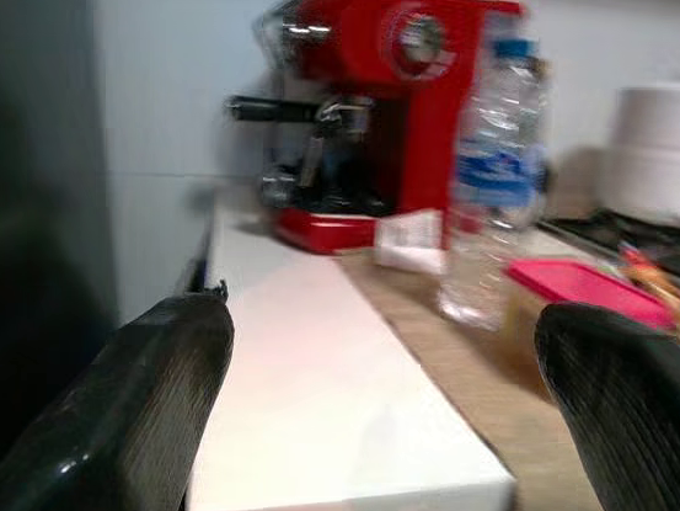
Along the viewing direction, how far away is the surface at [499, 468] (centimeters)? A rough figure will do.
Answer: 24cm
Estimate the true distance between the surface at [322, 62] and the surface at [546, 377]. Use centimeters. A rough figure will do.
Answer: 47cm
distance camera the surface at [399, 293]
Use centimeters. A rough figure will do.
Answer: 45cm
Tell me how far into the scene the surface at [348, 118] sits, measured from the camera. Use centimeters. A rough figure will do.
Answer: 58cm
From where this photo was taken, how far away is the surface at [670, 371] (centimeters)? A rough figure will do.
Answer: 6cm
How far is the surface at [314, 457] from me, looking through this camera (centimeters)? A rough figure will do.
Answer: 24cm
what is distance between the surface at [499, 468] and the surface at [314, 457]
Use centimeters. A rough figure will do.
Answer: 9cm
Along the viewing direction, how far away is the surface at [322, 62] (centimeters)? A rough figure will do.
Answer: 51cm
